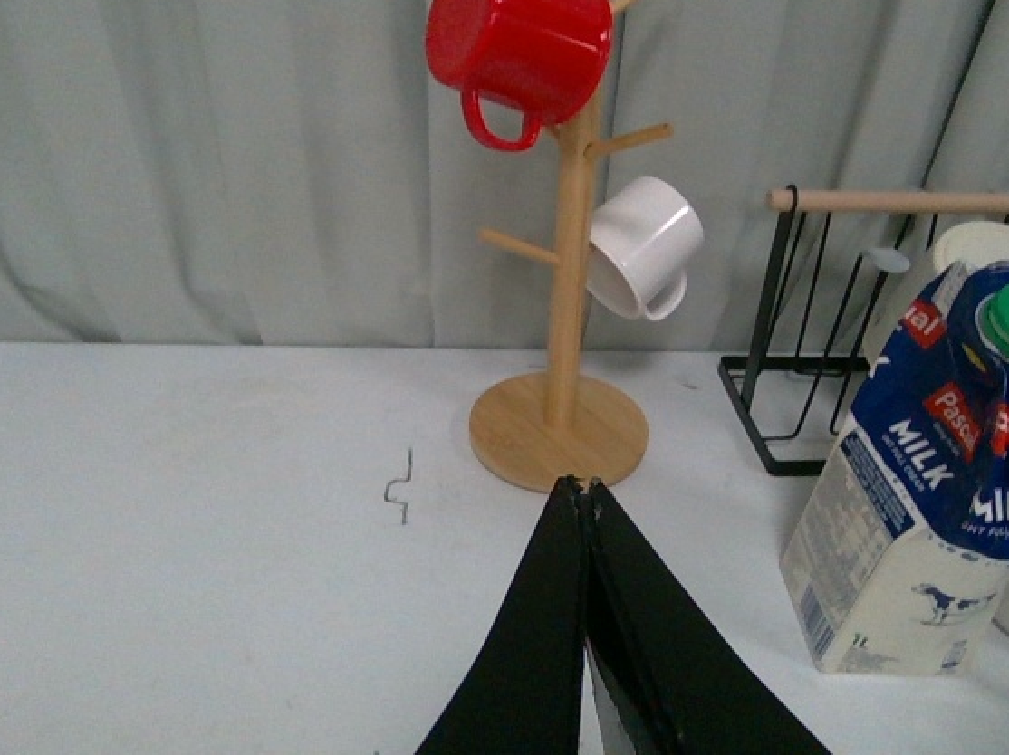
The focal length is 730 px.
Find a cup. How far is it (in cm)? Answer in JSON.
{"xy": [518, 38], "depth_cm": 33.1}
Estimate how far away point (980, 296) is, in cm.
28.7
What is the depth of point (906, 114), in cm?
48.2
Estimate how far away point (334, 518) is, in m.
0.45
